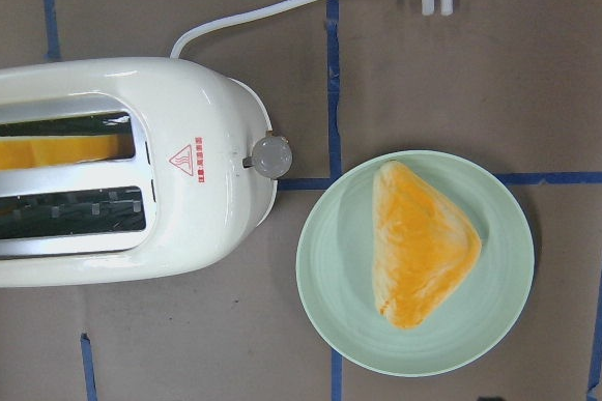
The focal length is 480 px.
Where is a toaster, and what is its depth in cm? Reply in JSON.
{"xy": [106, 169], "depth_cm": 27.6}
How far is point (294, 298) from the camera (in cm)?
44.8
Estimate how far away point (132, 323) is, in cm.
46.6
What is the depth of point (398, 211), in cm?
37.8
